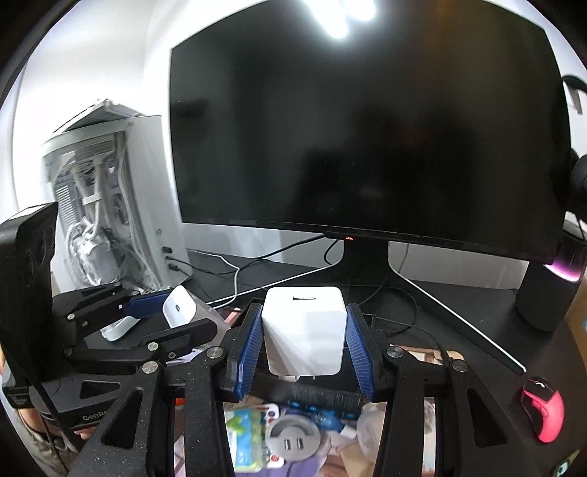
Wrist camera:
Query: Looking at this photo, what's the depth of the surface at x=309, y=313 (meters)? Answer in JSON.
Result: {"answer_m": 0.111}
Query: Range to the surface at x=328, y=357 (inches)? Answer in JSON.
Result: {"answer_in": 4.8}
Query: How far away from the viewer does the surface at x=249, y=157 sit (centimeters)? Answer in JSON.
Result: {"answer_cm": 27.1}
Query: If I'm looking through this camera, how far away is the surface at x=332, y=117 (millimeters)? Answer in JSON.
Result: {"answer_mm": 214}
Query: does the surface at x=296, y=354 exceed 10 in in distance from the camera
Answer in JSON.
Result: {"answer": false}
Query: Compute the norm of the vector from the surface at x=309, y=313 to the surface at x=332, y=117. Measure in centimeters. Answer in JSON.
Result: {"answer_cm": 20.9}
